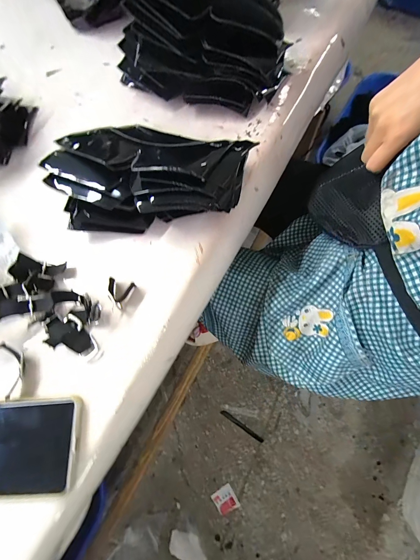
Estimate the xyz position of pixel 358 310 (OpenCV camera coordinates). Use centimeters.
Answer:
(17.3, 3.6, 30.0)

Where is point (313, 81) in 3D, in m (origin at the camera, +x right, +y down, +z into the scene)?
(0.148, -0.283, 0.367)

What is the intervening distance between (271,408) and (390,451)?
1.203 ft

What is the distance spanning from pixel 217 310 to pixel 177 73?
31.7cm

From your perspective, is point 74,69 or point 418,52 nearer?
point 74,69

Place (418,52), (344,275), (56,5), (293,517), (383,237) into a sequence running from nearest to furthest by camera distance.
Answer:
(383,237)
(344,275)
(56,5)
(293,517)
(418,52)

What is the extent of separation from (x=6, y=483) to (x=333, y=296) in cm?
38.0

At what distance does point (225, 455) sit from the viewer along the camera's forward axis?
799 millimetres

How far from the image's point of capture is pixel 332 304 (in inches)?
13.03

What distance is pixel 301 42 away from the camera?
0.362 m

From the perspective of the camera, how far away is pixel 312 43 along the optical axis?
14.12 inches

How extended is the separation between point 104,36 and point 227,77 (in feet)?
0.817

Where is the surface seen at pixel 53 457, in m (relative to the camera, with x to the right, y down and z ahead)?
(-0.135, 0.154, 0.223)

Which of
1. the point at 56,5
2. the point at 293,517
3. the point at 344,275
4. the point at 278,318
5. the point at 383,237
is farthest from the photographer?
the point at 293,517

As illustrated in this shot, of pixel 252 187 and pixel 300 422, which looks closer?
pixel 252 187

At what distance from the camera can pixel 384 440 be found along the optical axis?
2.580ft

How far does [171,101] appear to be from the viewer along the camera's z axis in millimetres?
332

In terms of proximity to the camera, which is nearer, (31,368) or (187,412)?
(31,368)

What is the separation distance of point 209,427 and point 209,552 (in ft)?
1.019

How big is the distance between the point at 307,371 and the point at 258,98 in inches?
14.22

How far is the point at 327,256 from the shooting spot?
1.118 feet

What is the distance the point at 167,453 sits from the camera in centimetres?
80.0

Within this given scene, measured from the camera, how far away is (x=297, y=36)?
1.195ft
